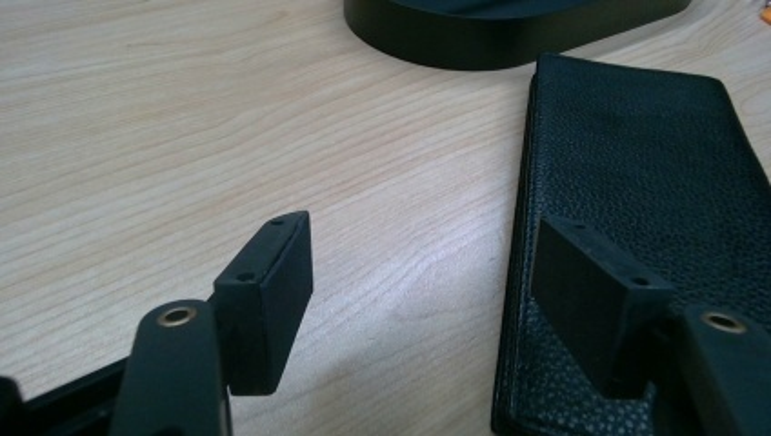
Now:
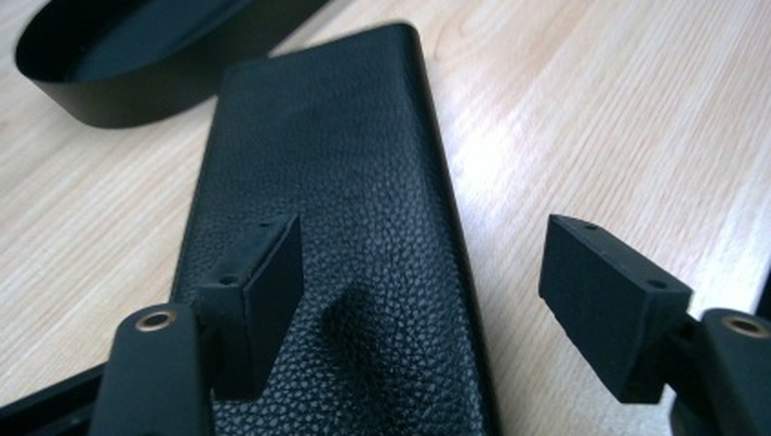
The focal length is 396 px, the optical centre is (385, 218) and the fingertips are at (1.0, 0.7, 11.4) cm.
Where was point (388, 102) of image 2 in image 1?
[714, 141]
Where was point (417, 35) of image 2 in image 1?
[728, 97]
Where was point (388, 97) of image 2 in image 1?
[713, 136]
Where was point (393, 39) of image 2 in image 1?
[712, 91]
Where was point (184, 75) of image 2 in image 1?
[480, 41]
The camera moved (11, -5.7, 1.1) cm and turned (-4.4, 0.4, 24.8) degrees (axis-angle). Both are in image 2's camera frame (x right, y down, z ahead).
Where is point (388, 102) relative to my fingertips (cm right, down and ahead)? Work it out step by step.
Match in image 1: (714, 141)
Lens distortion: small
Without the rotation = (714, 141) rotated by (4.4, -0.4, -24.8) degrees = (649, -25)
Parallax in x = 649 - 388 = 261 px
Pixels from centre = 649 - 385 = 264 px
Depth = (focal length · move right - pixels from centre · move ahead) / parallax = (396 · 11 - 264 · 1.1) / 261 = (4356 - 290.4) / 261 = 4065.6 / 261 = 15.6 cm
Right of the camera = (x - centre x) · depth / focal length = (388 - 385) · 15.6 / 396 = 0.1 cm
Down from the camera = (y - centre y) · depth / focal length = (102 - 218) · 15.6 / 396 = -4.6 cm
From the fingertips = (right, down, depth) - fingertips = (0.1, -4.6, 15.6) - (1.0, 0.7, 11.4) = (-0.9, -5.3, 4.2) cm
Between the fingers? no
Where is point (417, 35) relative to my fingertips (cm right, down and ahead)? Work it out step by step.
Match in image 1: (728, 97)
Lens distortion: small
Without the rotation = (728, 97) rotated by (4.4, -0.4, -24.8) degrees = (646, -74)
Parallax in x = 646 - 417 = 229 px
Pixels from centre = 646 - 385 = 261 px
Depth = (focal length · move right - pixels from centre · move ahead) / parallax = (396 · 11 - 261 · 1.1) / 229 = (4356 - 287.1) / 229 = 4068.9 / 229 = 17.8 cm
Right of the camera = (x - centre x) · depth / focal length = (417 - 385) · 17.8 / 396 = 1.4 cm
Down from the camera = (y - centre y) · depth / focal length = (35 - 218) · 17.8 / 396 = -8.2 cm
From the fingertips = (right, down, depth) - fingertips = (1.4, -8.2, 17.8) - (1.0, 0.7, 11.4) = (0.4, -8.9, 6.4) cm
Between the fingers? no
